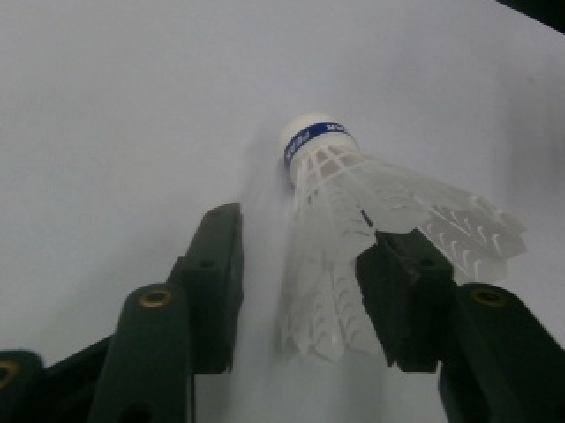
the spot at pixel <48, 50> observed depth:
14.8 cm
the spot at pixel <25, 256> camera depth:
10.6 cm
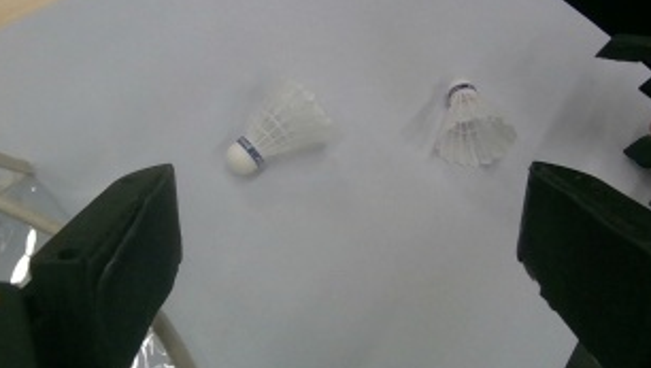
the spot at pixel <47, 75> observed depth:
34.0 cm
the spot at pixel <39, 39> camera depth:
34.9 cm
